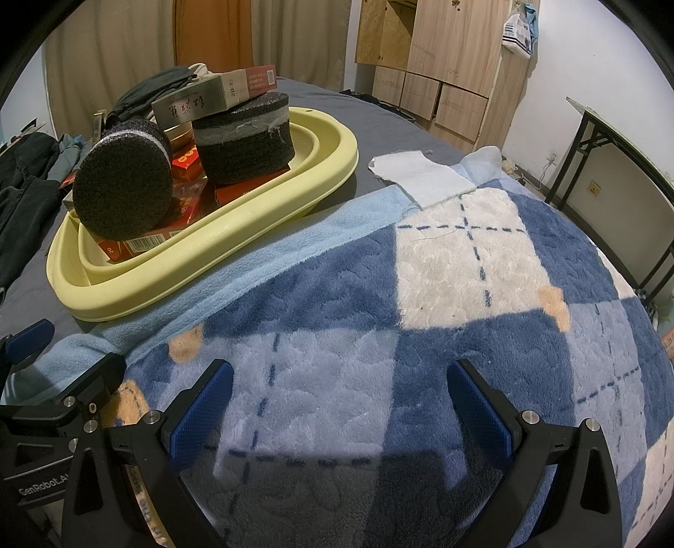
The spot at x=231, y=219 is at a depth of one hundred forty-four millimetres.
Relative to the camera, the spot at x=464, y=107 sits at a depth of one thousand two hundred forty millimetres.
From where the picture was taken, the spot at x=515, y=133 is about one thousand three hundred thirty-four millimetres away.
